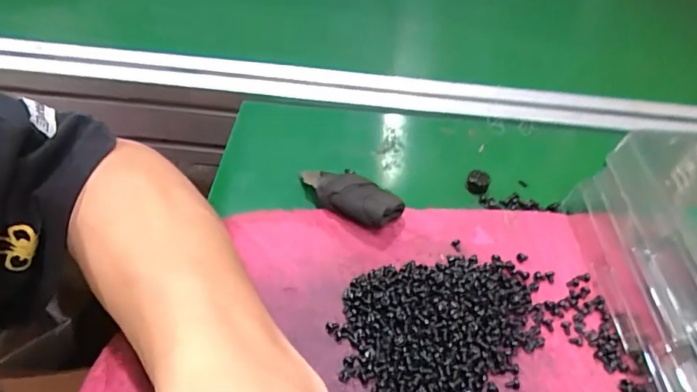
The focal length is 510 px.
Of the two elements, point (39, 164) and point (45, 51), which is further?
point (45, 51)

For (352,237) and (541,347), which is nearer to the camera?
(541,347)

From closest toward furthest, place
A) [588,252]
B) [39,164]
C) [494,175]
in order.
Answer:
1. [39,164]
2. [588,252]
3. [494,175]

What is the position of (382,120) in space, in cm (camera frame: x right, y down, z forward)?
(2.4, -5.4, 36.4)

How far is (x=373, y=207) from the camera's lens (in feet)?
0.901

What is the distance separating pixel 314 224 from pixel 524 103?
21.2 cm

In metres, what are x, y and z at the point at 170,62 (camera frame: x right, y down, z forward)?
(-0.143, -0.107, 0.407)

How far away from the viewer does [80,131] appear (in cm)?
27.5

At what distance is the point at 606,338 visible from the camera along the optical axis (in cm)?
25.1

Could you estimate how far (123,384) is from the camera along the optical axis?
0.225 meters

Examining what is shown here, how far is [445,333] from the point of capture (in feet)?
0.791

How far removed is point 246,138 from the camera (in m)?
0.347

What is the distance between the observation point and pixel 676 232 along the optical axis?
246 millimetres

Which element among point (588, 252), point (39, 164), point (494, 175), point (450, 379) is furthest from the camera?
point (494, 175)

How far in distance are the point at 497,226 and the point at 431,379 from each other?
0.350ft

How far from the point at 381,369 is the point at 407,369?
12 mm

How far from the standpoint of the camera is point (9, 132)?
0.242m

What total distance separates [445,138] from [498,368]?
17.2 cm

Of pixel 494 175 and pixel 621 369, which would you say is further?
pixel 494 175

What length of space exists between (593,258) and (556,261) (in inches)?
0.86

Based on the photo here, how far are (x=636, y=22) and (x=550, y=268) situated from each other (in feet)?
3.863

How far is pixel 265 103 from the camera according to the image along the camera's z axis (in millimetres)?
377

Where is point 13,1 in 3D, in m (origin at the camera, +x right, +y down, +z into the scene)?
(-0.307, -0.178, 0.465)
